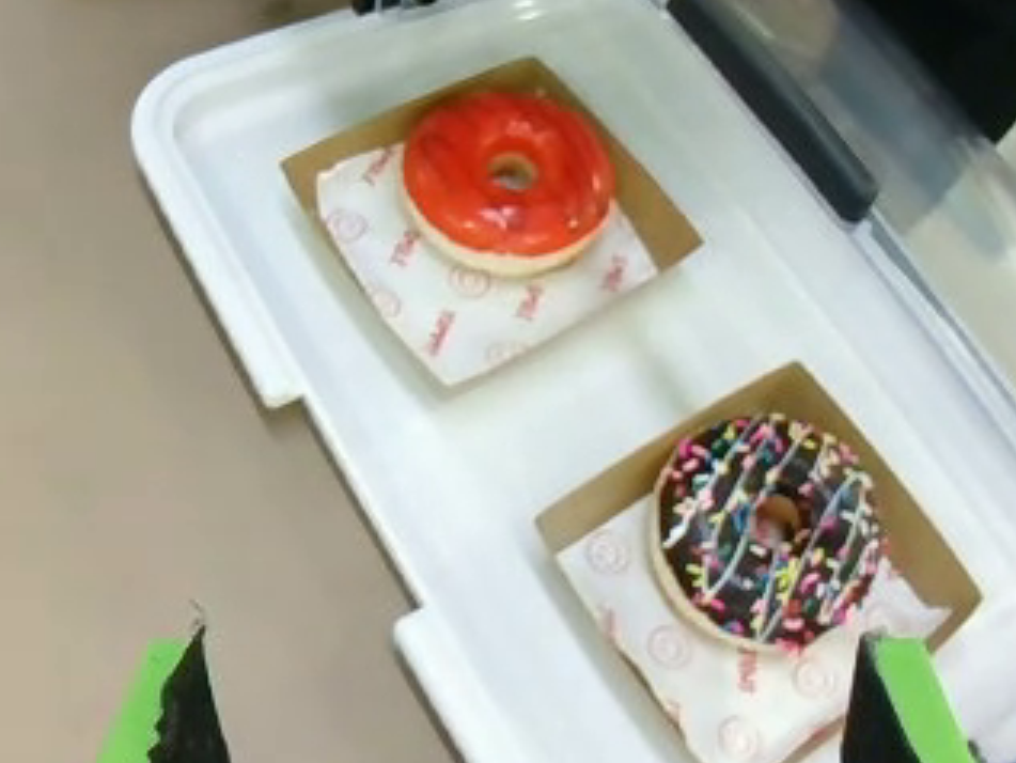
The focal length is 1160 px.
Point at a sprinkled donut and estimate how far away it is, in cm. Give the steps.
Pixel: (767, 549)
Endpoints: (769, 415), (769, 649)
Span in the image = 649 − 415 = 234 px
Actual span ≈ 9.2 cm
Depth = focal length × actual span / span in the image = 1160 × 9.2 / 234 = 45.6 cm
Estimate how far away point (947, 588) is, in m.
0.45
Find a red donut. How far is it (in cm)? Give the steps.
Pixel: (511, 171)
Endpoints: (402, 182), (613, 182)
Span in the image = 613 − 402 = 211 px
Actual span ≈ 9.3 cm
Depth = focal length × actual span / span in the image = 1160 × 9.3 / 211 = 51.1 cm
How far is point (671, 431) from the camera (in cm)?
46.3
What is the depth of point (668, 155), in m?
0.55
